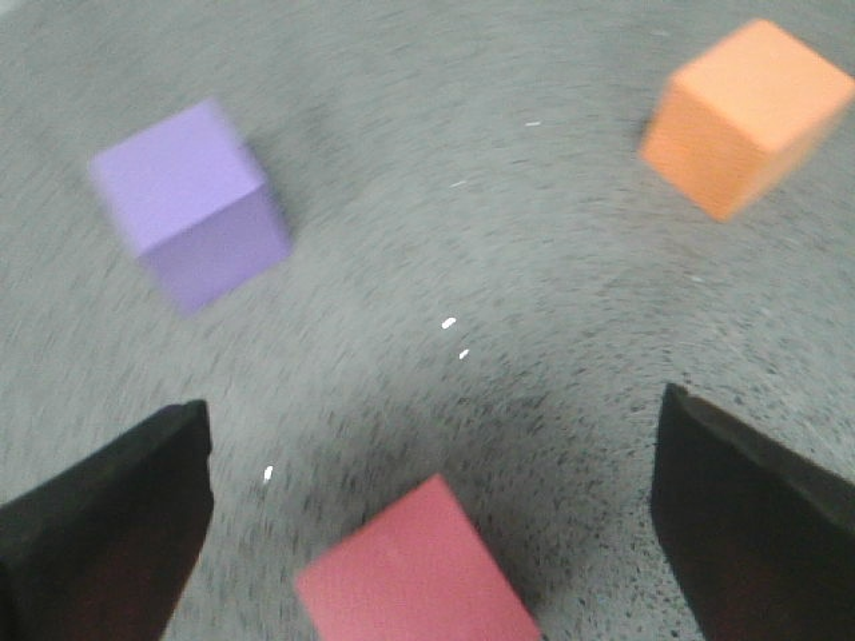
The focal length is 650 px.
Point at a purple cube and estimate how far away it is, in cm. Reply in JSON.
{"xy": [194, 210], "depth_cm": 29.3}
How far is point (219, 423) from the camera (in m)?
0.31
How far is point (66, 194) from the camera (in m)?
0.38
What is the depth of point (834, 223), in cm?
34.3
